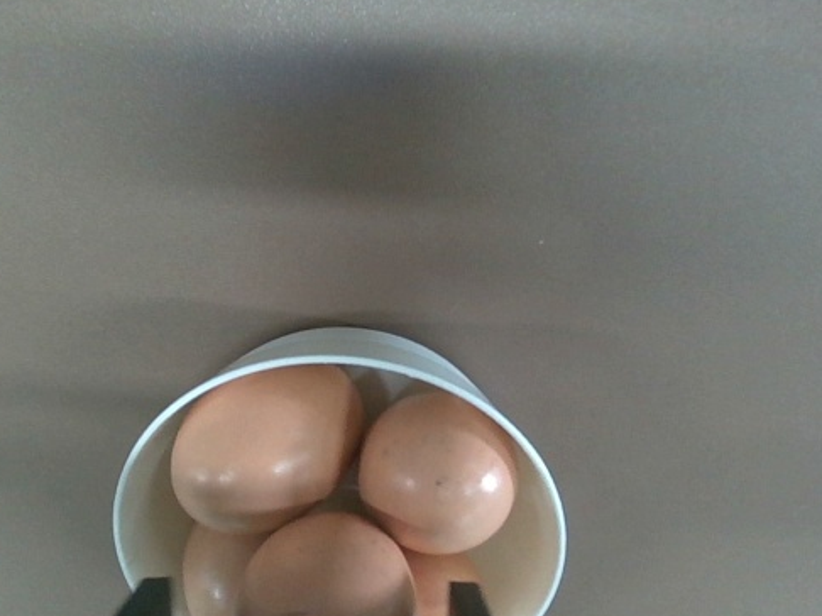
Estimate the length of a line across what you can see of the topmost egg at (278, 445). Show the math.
Real size ≈ 5.0 cm
Edge pixels: (172, 481), (362, 418)
Size in pixels = √((362 - 172)² + (481 - 418)²) = 200 px
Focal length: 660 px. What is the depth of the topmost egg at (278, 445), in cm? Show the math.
Depth = focal length × real size / size in pixels = 660 × 5.0 / 200 = 16.5 cm
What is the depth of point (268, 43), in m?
0.161
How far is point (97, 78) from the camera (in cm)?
16.6
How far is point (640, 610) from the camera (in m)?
0.239
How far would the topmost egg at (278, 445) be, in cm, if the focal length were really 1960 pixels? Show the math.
Depth = focal length × real size / size in pixels = 1960 × 5.0 / 200 = 49.0 cm
